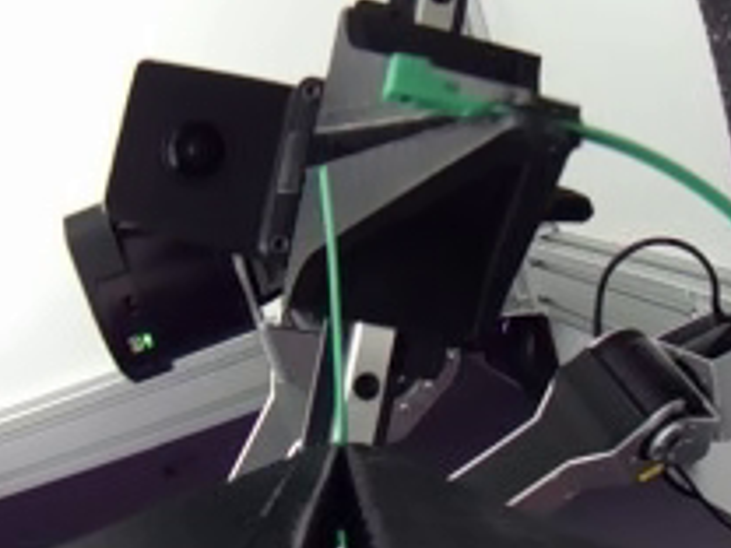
How far is the point at (x=493, y=128) located from the point at (x=180, y=286)?
[a] 6.6 inches
[b] 12.3 inches
Answer: a
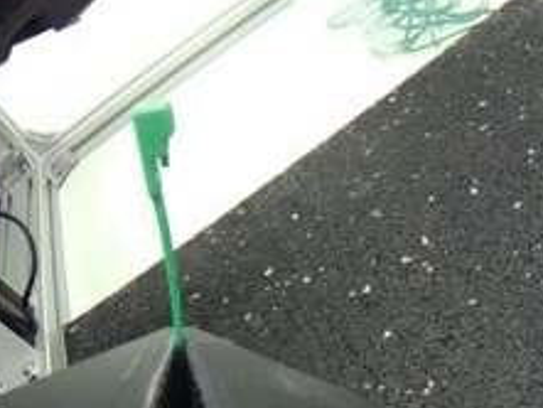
How far is the point at (x=509, y=384) located from the point at (x=472, y=367)?
[a] 4.6 inches
[b] 1.0 inches
[c] 10.1 inches
[d] 2.1 inches
Answer: b
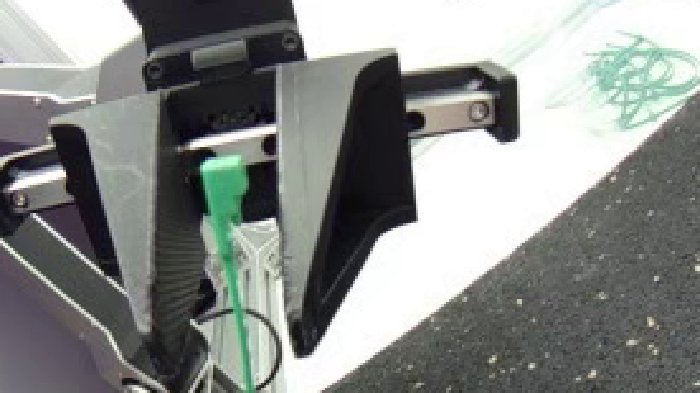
How far is the point at (x=599, y=376) located from the point at (x=366, y=193)?
[a] 34.9 inches
[b] 18.4 inches
[c] 5.1 inches
[d] 9.7 inches
Answer: d
